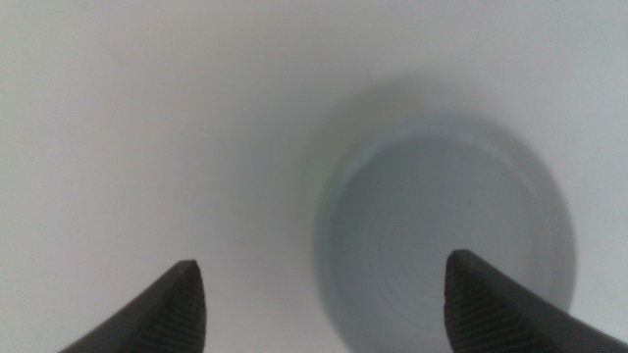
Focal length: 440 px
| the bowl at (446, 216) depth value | 0.324m |
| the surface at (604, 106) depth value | 0.378m |
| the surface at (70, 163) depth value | 0.277m |
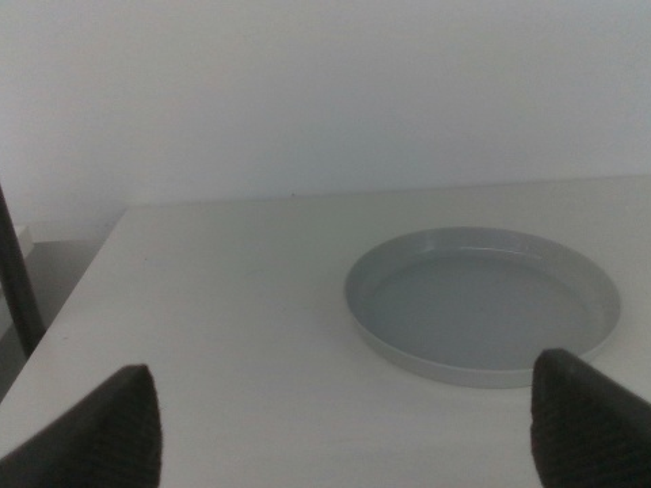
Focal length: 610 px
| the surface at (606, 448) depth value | 0.090m |
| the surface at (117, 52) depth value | 0.582m |
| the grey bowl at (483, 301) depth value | 0.446m |
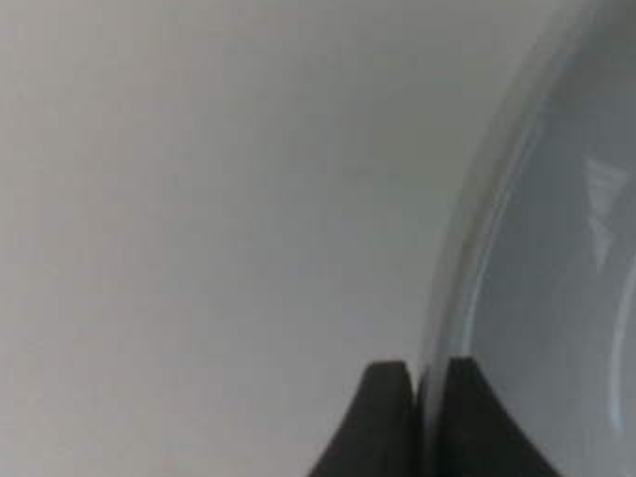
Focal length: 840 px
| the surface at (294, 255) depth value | 0.255m |
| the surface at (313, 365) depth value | 0.256m |
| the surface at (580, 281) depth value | 0.140m |
